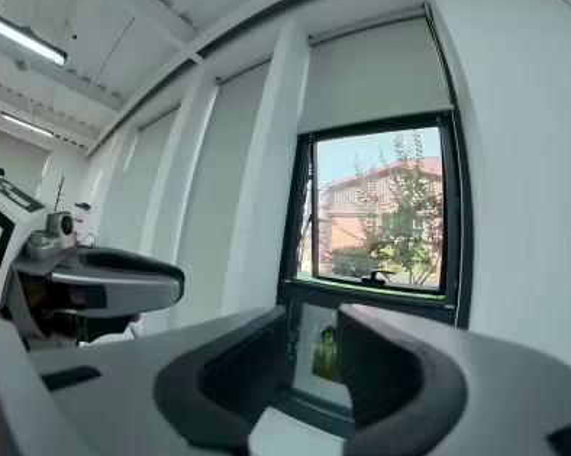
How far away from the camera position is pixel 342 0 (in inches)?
31.94

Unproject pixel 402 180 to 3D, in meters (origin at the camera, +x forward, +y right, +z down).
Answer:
(0.915, 0.543, -0.215)

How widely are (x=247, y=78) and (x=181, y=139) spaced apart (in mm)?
674

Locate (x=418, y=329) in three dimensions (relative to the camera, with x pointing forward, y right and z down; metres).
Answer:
(0.074, 0.050, 0.041)

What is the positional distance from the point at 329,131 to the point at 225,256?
0.886 meters

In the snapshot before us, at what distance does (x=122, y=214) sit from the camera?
2.386 metres

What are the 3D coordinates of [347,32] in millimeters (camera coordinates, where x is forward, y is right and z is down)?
(964, 347, -1161)

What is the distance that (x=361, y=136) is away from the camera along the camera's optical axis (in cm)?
101.2

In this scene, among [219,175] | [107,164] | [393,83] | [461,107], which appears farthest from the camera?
[107,164]

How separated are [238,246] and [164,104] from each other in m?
2.304

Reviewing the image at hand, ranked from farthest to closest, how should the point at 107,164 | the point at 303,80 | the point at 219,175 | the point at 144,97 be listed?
the point at 107,164 → the point at 144,97 → the point at 219,175 → the point at 303,80

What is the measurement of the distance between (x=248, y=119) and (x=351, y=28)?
0.868m

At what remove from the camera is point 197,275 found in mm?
1354

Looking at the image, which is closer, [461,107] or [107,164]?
[461,107]

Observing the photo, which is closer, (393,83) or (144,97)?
(393,83)

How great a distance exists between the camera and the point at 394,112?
2.555ft

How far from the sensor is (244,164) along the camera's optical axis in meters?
1.264

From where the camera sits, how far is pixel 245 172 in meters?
0.894

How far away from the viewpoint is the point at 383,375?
7.4 centimetres

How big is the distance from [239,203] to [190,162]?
3.091ft

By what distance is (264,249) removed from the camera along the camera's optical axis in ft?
2.997

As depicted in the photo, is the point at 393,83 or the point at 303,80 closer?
the point at 393,83

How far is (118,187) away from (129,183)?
489 mm
